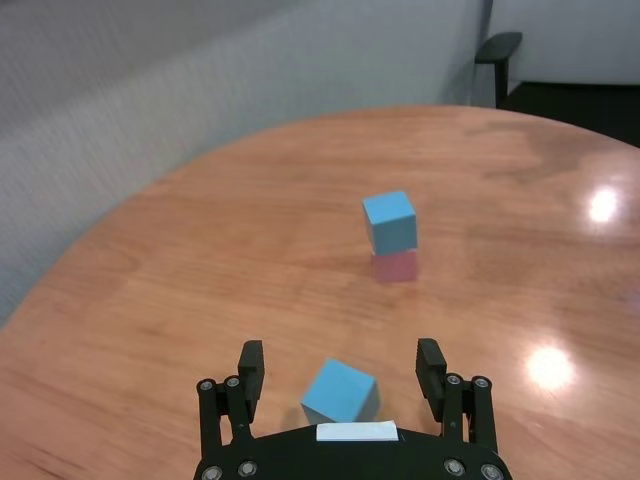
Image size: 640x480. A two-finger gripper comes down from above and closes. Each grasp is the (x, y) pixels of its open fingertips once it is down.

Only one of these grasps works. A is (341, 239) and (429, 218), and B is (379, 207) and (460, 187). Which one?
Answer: A

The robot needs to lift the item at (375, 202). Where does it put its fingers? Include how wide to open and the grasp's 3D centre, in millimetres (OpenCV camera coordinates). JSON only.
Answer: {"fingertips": [[355, 248], [426, 232]], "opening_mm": 53, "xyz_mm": [54, -3, 284]}

